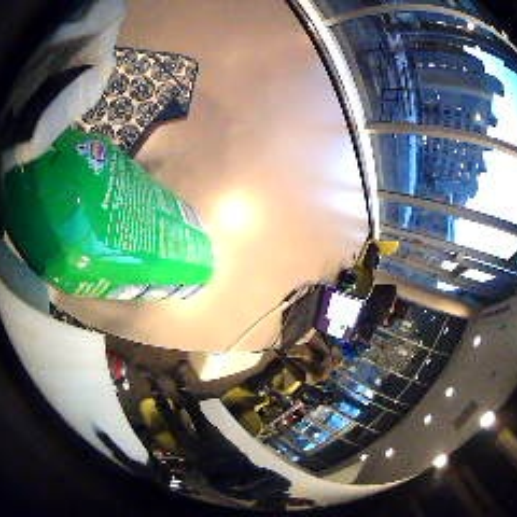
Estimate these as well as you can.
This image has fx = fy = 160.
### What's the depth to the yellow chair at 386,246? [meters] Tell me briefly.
That's 2.070 metres.

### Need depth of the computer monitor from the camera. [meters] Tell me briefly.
0.681 metres.

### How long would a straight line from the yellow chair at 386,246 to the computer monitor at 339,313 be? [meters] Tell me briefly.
Estimated: 1.915 metres.

